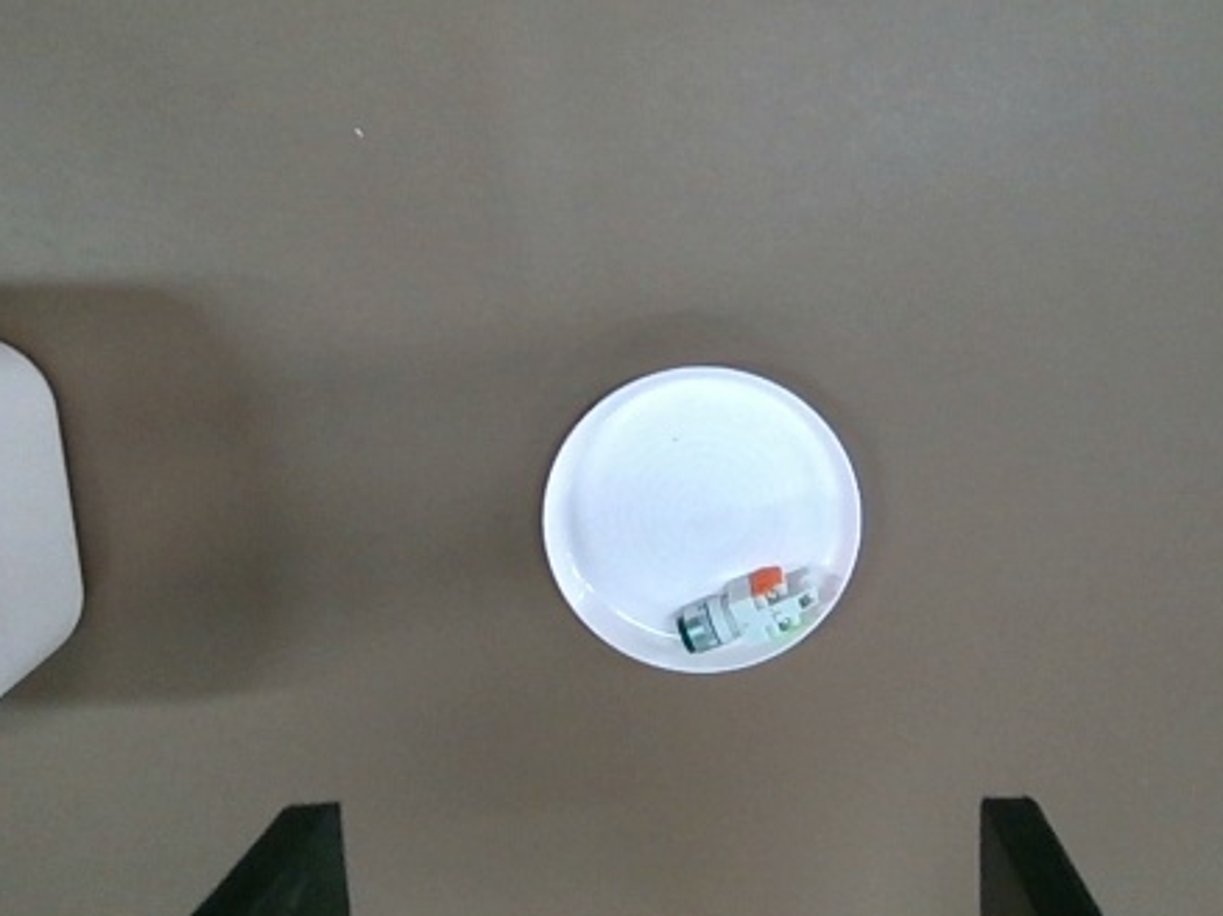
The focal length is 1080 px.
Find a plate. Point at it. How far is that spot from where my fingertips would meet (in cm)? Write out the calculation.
Where the fingertips would meet: pixel (663, 819), depth ≈ 16.4 cm
Plate: pixel (702, 478), depth ≈ 63.8 cm
Ahead = object depth − fingertip depth = 63.8 − 16.4 = 47.4 cm
Right of the fingertips ≈ -0.8 cm
Down from the fingertips ≈ -2.9 cm
Straight-line distance = √(ahead² + right² + down²) = √(47.4² + (-0.8)² + (-2.9)²) = 47.5 cm
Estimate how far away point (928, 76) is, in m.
0.60
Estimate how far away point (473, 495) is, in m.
0.64
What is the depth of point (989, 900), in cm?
14.3
